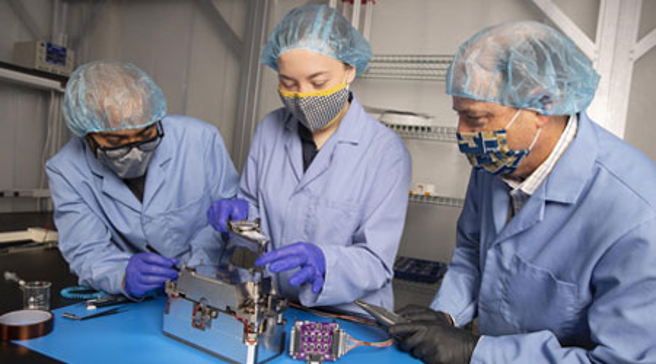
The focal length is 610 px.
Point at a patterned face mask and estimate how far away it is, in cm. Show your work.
Location: (493, 149)
Edges: (458, 146), (528, 153)
Apparent size = sqrt((528 - 458)^2 + (153 - 146)^2) = 70 px
Actual size ≈ 13.0 cm
Distance from the camera = focal length * actual size / apparent size = 610 * 13.0 / 70 = 113.3 cm
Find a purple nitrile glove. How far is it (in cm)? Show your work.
Location: (298, 259)
Edges: (261, 255), (324, 270)
Apparent size = sqrt((324 - 261)^2 + (270 - 255)^2) = 65 px
Actual size ≈ 12.5 cm
Distance from the camera = focal length * actual size / apparent size = 610 * 12.5 / 65 = 117.3 cm
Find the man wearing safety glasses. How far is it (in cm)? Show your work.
Location: (134, 184)
Edges: (114, 64), (149, 291)
Apparent size = sqrt((149 - 114)^2 + (291 - 64)^2) = 230 px
Actual size ≈ 55.3 cm
Distance from the camera = focal length * actual size / apparent size = 610 * 55.3 / 230 = 146.7 cm
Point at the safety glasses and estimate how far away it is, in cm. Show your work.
Location: (131, 146)
Edges: (96, 152), (162, 137)
Apparent size = sqrt((162 - 96)^2 + (152 - 137)^2) = 68 px
Actual size ≈ 15.2 cm
Distance from the camera = focal length * actual size / apparent size = 610 * 15.2 / 68 = 136.4 cm
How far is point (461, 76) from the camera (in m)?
1.121
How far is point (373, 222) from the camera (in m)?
1.338
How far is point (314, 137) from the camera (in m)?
1.497
